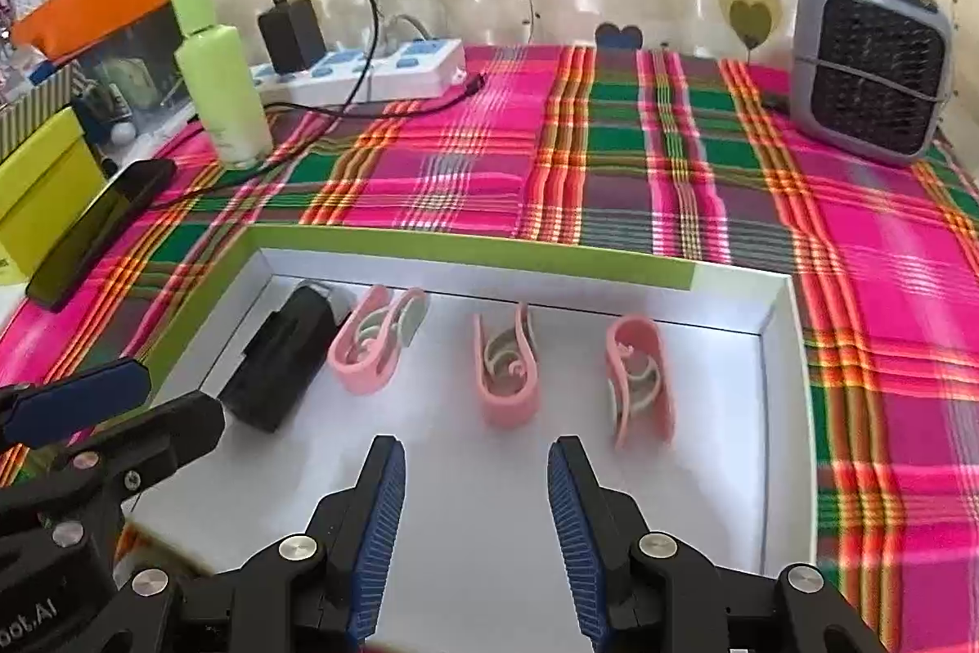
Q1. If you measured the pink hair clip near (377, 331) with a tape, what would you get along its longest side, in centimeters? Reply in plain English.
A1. close to 4 centimeters

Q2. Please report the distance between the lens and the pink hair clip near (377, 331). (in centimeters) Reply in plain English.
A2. 20 centimeters, roughly.

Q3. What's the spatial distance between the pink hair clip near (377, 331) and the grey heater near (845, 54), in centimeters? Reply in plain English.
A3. I'd say 33 centimeters.

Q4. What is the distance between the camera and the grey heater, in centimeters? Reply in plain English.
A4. Roughly 22 centimeters.

